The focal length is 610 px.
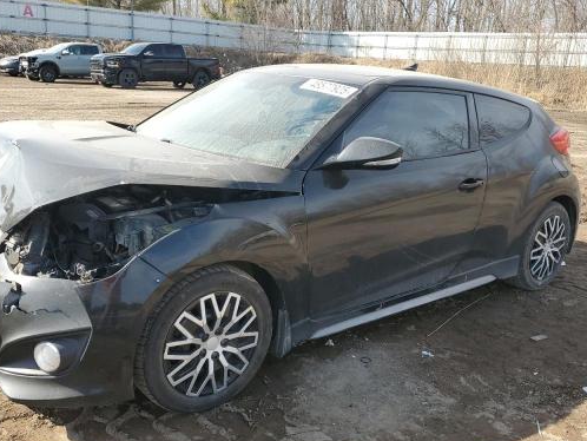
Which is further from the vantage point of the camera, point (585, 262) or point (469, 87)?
point (585, 262)

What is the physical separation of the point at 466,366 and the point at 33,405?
8.21ft

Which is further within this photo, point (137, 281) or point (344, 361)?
point (344, 361)

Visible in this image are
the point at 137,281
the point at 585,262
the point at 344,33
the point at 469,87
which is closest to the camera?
the point at 137,281

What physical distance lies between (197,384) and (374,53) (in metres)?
43.8

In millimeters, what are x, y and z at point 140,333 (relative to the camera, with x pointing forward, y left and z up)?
(2704, 692, -510)

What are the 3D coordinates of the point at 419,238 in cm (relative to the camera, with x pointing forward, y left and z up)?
(386, -79, -12)

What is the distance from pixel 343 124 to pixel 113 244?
1.49 metres

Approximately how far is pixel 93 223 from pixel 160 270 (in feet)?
1.40

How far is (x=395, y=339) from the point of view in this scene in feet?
13.2

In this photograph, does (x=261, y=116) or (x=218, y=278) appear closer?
(x=218, y=278)

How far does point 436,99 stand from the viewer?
414cm

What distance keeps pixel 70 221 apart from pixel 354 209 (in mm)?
1526

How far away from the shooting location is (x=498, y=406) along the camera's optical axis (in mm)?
3368

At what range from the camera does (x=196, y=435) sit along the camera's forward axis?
2865 mm

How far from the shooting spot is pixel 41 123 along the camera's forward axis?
388 centimetres

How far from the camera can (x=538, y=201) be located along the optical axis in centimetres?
475

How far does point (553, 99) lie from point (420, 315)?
20.8 meters

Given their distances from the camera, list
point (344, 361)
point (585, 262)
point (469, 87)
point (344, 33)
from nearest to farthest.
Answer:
point (344, 361) < point (469, 87) < point (585, 262) < point (344, 33)

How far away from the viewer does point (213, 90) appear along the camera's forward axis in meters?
4.47

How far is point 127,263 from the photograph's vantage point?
8.73 feet

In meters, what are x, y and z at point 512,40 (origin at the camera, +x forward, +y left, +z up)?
(24.34, -8.50, 6.99)

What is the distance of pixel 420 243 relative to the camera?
3875 millimetres
